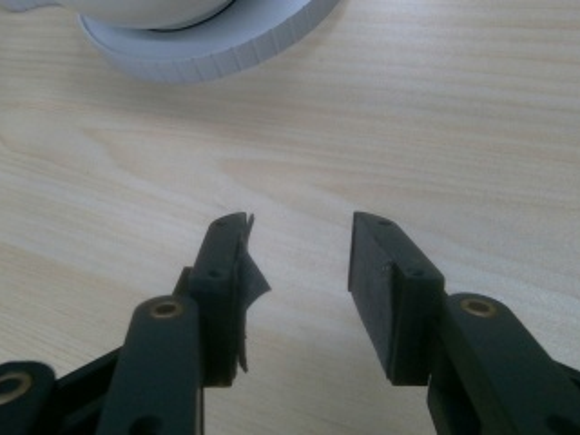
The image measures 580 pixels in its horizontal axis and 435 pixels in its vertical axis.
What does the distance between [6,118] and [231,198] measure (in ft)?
0.52

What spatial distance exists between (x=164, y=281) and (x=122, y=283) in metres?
0.02

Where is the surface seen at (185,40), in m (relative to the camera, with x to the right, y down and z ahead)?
(-0.053, -0.090, 0.196)

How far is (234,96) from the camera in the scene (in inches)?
7.65

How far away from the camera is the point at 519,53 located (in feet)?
0.57

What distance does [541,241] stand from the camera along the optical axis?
0.14 m

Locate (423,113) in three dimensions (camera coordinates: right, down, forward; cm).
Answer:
(5.6, -4.4, 17.1)

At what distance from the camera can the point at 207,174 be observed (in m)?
0.18

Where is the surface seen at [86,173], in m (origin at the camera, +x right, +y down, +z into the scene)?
(-0.104, -0.023, 0.193)

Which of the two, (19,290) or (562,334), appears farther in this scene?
(19,290)

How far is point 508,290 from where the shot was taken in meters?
0.14

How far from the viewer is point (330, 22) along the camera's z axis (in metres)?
0.20

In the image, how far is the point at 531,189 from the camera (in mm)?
151

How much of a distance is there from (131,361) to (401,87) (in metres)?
0.16

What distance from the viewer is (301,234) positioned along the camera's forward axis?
160 mm

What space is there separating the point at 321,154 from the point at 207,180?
0.172 ft

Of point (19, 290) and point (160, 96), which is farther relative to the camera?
point (160, 96)

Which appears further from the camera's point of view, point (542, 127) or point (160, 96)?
point (160, 96)

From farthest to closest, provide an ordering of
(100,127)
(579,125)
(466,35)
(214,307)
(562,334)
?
(100,127) > (466,35) > (579,125) > (562,334) > (214,307)

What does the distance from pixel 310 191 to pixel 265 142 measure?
0.03 m

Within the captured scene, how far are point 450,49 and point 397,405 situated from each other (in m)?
0.15

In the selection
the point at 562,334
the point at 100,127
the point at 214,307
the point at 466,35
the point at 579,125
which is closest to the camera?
the point at 214,307

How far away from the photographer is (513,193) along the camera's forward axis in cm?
15.1
